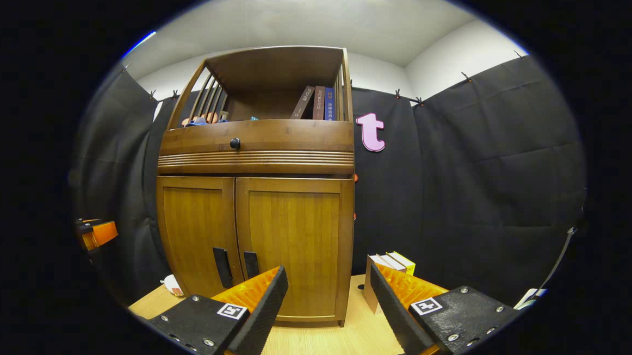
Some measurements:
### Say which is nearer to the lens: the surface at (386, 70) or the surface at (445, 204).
surface at (445, 204)

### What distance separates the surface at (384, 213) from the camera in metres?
1.028

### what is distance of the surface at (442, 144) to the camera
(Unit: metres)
0.936

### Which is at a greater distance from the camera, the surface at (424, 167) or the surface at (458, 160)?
surface at (424, 167)

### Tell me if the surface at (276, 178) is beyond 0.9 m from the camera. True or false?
False.

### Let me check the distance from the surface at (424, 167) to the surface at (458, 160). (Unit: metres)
0.308

